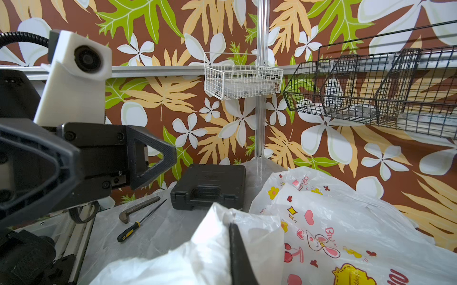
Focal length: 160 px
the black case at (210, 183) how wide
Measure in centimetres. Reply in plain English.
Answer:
The black case at (210, 183) is approximately 22.8cm in width.
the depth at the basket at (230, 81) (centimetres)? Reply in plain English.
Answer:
The basket at (230, 81) lies at roughly 52.1cm from the camera.
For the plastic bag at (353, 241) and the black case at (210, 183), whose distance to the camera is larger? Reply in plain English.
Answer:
Between the plastic bag at (353, 241) and the black case at (210, 183), the greater distance from the camera belongs to the black case.
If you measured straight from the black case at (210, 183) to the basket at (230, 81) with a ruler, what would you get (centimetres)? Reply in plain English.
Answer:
distance from the black case at (210, 183) to the basket at (230, 81) is roughly 32.0cm
